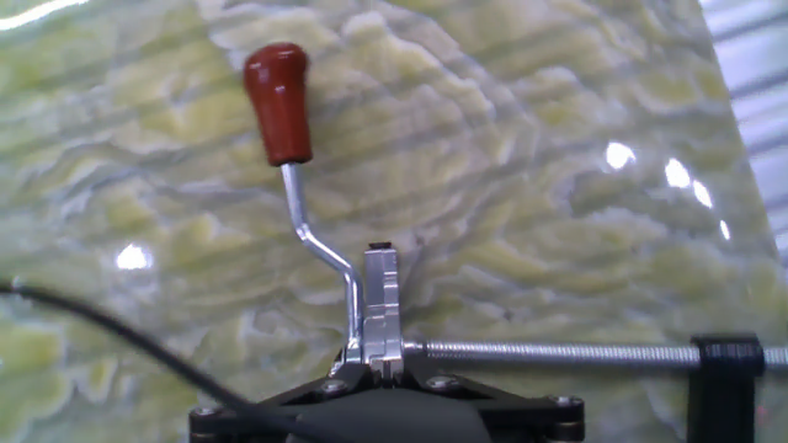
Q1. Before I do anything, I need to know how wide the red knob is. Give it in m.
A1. Best guess: 0.032 m.

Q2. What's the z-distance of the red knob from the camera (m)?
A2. 0.344 m from the camera.

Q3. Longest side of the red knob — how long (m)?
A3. I make the red knob about 0.074 m.

